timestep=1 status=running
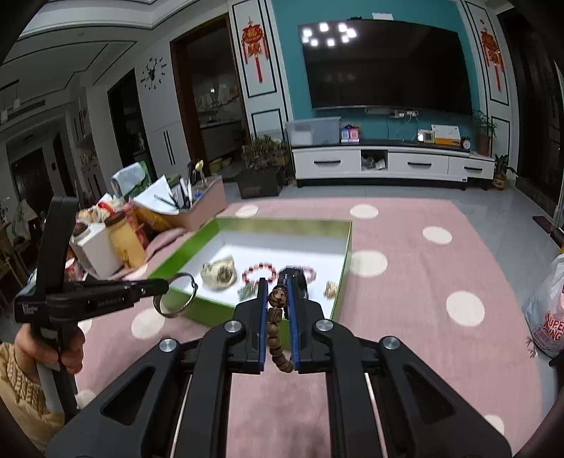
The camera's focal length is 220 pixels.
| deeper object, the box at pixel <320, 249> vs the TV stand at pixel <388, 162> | the TV stand |
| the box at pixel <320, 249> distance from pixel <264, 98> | 2.06 m |
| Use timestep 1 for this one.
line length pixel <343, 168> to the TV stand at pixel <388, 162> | 0.40 m |
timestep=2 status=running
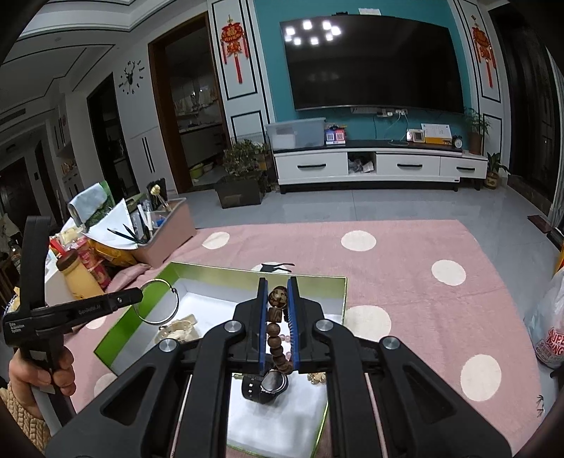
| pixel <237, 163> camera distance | 1.91 m |
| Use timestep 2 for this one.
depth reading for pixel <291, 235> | 0.48 m |
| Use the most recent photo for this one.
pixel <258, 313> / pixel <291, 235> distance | 0.39 m |
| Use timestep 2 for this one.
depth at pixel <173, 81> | 2.97 m |
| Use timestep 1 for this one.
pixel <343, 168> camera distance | 1.78 m |
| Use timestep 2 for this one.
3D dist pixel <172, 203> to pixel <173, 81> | 3.95 m |
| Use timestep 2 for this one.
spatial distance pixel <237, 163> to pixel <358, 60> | 1.47 m |
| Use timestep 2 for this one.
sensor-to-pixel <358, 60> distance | 1.35 m |
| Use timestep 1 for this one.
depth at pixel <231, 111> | 3.72 m |
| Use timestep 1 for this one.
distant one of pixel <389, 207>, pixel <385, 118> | pixel <385, 118> |
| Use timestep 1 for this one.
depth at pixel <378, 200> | 0.55 m |
